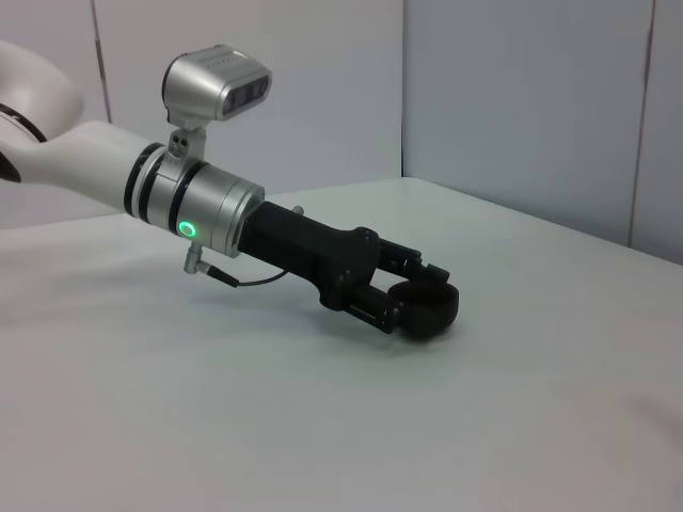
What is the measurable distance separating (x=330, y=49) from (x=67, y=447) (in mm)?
650

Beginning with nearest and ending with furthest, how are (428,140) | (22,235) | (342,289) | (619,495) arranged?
1. (619,495)
2. (342,289)
3. (22,235)
4. (428,140)

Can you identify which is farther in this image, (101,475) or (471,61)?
(471,61)

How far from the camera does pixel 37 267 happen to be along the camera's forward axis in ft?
2.058

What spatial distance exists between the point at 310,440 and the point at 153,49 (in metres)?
0.580

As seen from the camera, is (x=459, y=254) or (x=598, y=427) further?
(x=459, y=254)

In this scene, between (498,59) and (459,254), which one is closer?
(459,254)

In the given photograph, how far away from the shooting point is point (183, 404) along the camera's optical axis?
384 millimetres

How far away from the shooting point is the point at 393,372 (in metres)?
0.413

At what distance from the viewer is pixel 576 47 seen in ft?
2.199

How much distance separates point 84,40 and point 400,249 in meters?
0.478

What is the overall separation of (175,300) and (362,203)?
0.348 metres

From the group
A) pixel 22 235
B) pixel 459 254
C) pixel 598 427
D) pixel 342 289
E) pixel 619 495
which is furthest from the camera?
pixel 22 235

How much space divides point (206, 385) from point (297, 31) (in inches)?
22.35

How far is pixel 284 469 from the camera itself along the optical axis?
0.324 m

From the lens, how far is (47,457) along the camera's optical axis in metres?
0.340

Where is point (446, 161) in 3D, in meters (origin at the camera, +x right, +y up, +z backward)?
(0.134, 0.132, -0.886)

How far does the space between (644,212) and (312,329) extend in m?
0.371

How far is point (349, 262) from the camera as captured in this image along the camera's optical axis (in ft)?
1.409

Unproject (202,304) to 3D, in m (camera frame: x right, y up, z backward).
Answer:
(-0.119, -0.038, -0.527)

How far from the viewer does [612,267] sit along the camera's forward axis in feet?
1.900

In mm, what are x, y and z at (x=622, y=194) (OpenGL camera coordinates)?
(277, 64, -660)

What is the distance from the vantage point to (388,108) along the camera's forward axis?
926 millimetres
